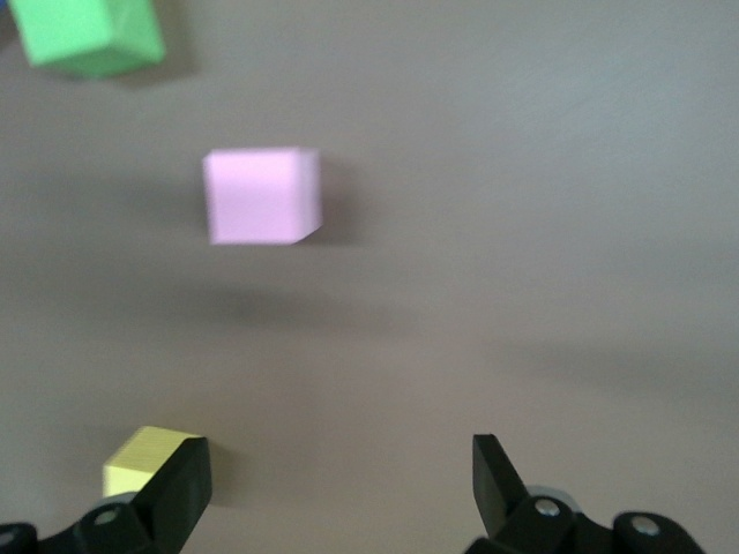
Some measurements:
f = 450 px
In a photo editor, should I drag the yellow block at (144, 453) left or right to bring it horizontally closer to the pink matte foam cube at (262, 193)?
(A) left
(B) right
B
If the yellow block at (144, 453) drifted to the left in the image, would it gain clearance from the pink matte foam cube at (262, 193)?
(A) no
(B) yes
B
